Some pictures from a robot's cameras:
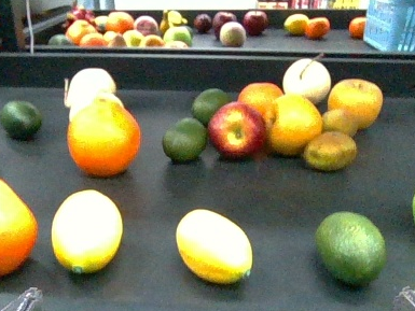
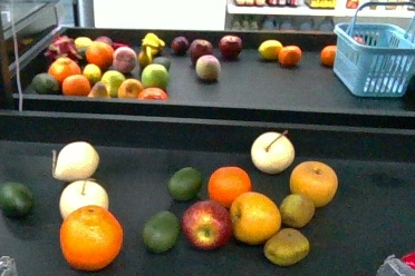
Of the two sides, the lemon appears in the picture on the right.
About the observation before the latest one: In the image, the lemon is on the left.
